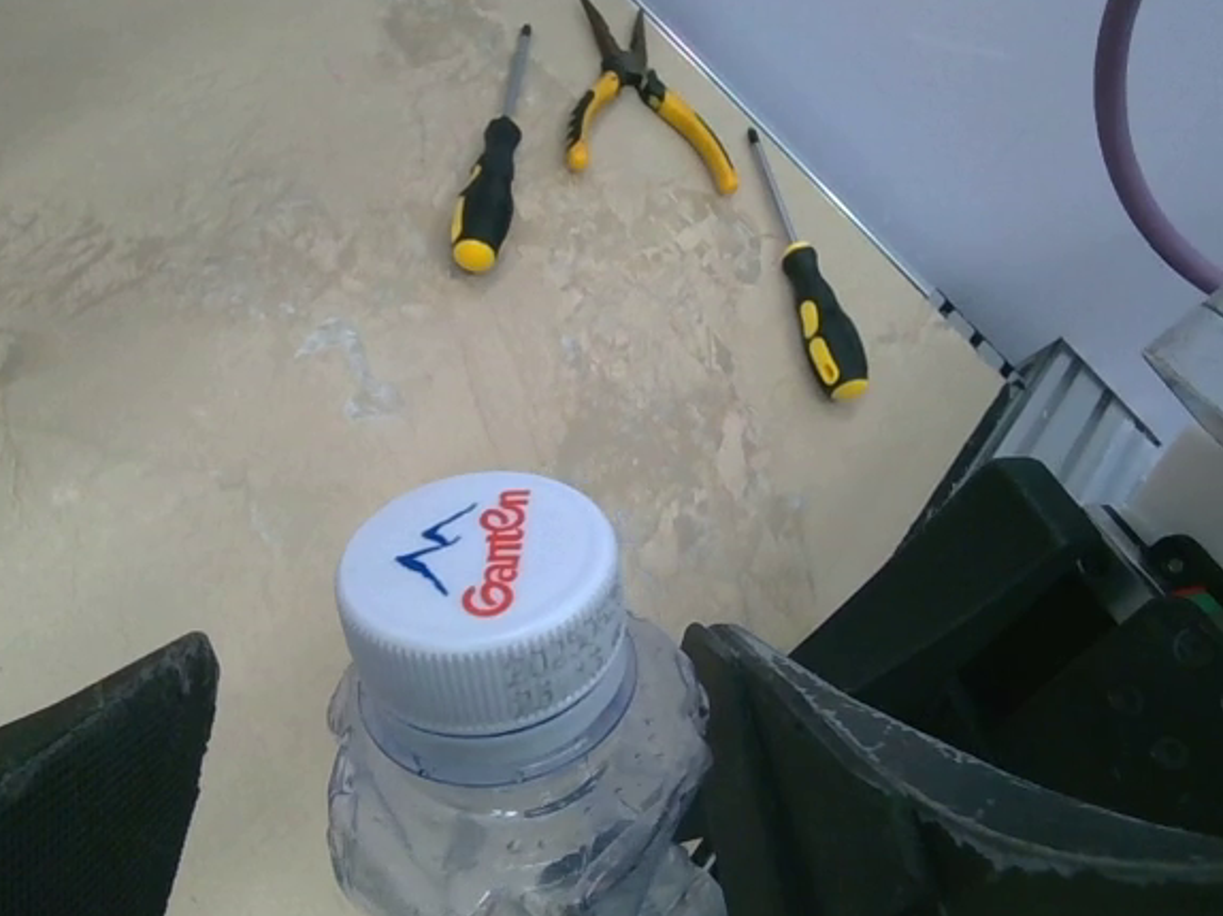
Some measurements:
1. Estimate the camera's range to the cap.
108 mm
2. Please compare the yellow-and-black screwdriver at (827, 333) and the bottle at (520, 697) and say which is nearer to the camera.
The bottle
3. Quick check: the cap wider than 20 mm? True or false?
True
